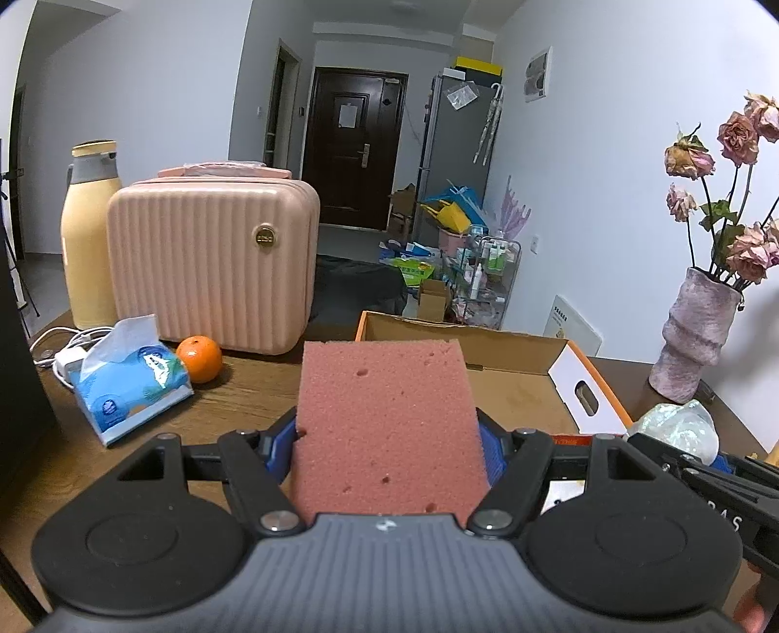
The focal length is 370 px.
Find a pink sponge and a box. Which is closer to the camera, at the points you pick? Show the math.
Pink sponge: at (388, 427), depth ≈ 12.4 cm
Box: at (434, 293), depth ≈ 221.5 cm
Comparison: 12.4 < 221.5
Closer: pink sponge
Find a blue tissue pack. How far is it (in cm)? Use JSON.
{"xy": [125, 390], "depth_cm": 30.7}
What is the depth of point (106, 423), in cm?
28.3
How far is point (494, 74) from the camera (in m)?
2.415
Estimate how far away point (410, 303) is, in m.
2.487
